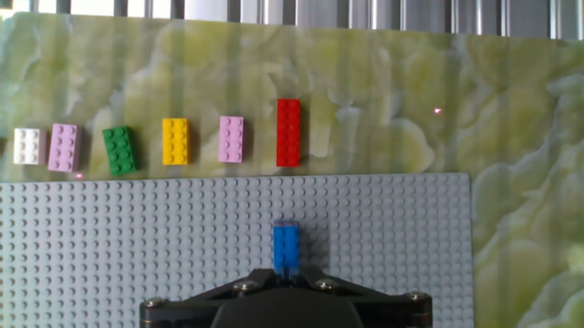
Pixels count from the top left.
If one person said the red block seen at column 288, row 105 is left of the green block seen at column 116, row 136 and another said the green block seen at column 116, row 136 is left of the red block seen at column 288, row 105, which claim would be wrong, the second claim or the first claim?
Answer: the first claim
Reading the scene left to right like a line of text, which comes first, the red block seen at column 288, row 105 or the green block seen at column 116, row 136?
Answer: the green block
